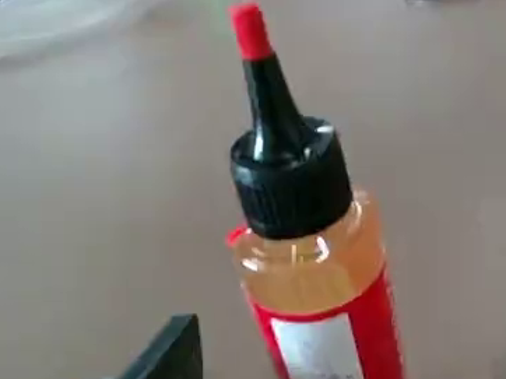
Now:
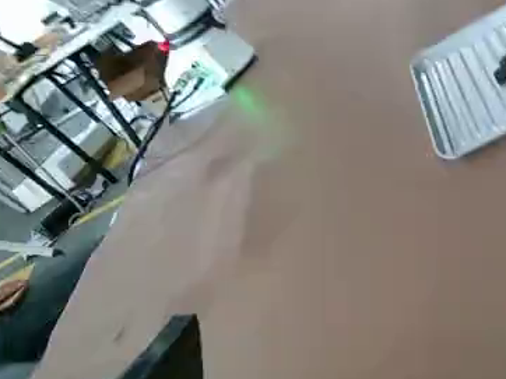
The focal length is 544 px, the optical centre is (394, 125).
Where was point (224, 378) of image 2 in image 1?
[52, 98]
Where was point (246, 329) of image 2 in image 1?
[106, 70]
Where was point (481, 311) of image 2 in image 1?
[400, 85]
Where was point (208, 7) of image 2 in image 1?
out of view
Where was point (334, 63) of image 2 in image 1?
out of view
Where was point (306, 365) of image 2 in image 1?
[160, 99]
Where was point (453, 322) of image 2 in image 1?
[362, 89]
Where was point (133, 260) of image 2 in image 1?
[10, 18]
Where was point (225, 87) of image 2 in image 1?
out of view
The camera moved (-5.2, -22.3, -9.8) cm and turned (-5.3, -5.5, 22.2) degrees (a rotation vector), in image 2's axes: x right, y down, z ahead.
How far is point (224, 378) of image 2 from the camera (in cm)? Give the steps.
Match in image 1: (52, 98)
Lens distortion: small
Corrected for the turn = (52, 98) rotated by (5.3, 5.5, -22.2) degrees = (125, 166)
Shift in y = 166 - 378 = -212 px
Pixels from centre = 166 - 125 = 41 px
Depth = (focal length * move down - pixels from centre * move ahead) / shift = (544 * (-22.3) - 41 * (-9.8)) / (-212) = (-12131.2 - (-401.8)) / (-212) = -11729.4 / (-212) = 55.3 cm
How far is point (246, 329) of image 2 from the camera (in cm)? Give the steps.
Match in image 1: (106, 70)
Lens distortion: small
Corrected for the turn = (106, 70) rotated by (5.3, 5.5, -22.2) degrees = (159, 123)
Shift in y = 123 - 329 = -206 px
Pixels from centre = 123 - 125 = -2 px
Depth = (focal length * move down - pixels from centre * move ahead) / shift = (544 * (-22.3) - (-2) * (-9.8)) / (-206) = (-12131.2 - 19.6) / (-206) = -12150.8 / (-206) = 59.0 cm
